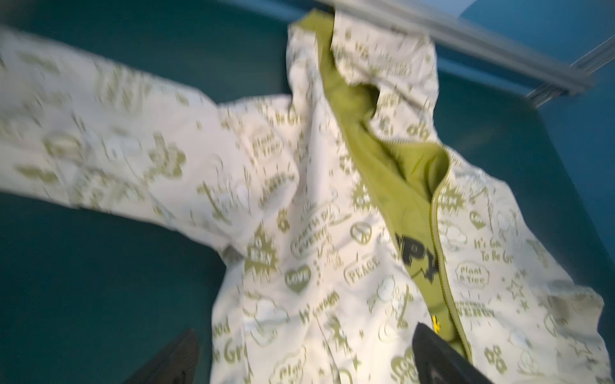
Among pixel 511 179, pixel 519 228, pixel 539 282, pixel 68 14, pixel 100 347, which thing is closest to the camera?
pixel 100 347

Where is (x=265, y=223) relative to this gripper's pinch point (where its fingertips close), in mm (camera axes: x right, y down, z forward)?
(-37, -41, 122)

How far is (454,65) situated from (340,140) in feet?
1.437

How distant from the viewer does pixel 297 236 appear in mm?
235

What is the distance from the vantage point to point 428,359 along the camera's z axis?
0.078 metres

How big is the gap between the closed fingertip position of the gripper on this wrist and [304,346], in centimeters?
13.4

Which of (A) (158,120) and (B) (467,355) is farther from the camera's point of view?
(B) (467,355)

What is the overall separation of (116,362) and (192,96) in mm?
235

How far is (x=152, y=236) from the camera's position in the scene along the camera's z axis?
210 mm

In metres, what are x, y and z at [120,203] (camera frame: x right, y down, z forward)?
(-0.148, -0.007, 0.176)

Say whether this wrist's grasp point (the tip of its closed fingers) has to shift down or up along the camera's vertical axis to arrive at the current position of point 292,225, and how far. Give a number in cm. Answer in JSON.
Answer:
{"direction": "up", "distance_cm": 3.7}

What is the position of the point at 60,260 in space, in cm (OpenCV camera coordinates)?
(-20.7, 3.7, 18.4)

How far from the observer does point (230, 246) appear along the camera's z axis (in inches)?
8.63

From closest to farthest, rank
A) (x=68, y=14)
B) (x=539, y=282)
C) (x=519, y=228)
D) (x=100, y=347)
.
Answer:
(x=100, y=347) → (x=68, y=14) → (x=539, y=282) → (x=519, y=228)

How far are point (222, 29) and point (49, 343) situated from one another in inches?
15.40

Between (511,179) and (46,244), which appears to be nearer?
(46,244)

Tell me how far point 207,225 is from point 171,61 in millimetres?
230

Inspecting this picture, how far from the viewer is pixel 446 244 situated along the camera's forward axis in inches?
12.52

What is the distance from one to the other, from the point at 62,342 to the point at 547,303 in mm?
587

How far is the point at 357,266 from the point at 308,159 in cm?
13.5

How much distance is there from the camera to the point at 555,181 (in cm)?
50.9

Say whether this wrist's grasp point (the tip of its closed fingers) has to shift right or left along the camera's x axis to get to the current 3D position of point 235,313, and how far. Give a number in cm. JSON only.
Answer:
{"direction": "left", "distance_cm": 5.8}

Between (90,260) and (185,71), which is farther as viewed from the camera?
(185,71)

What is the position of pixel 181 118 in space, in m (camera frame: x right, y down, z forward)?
(-0.120, -0.087, 0.213)

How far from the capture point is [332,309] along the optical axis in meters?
0.233

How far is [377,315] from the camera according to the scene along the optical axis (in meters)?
0.238

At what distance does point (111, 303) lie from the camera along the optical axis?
0.185m
